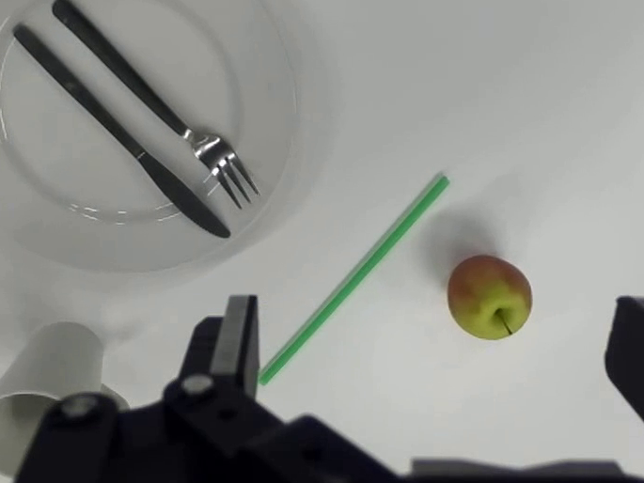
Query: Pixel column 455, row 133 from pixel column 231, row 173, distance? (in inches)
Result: 7.0
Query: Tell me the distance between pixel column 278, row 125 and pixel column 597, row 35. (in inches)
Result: 9.8
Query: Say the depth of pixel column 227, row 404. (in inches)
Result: 4.3
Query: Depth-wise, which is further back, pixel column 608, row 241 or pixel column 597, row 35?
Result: pixel column 608, row 241
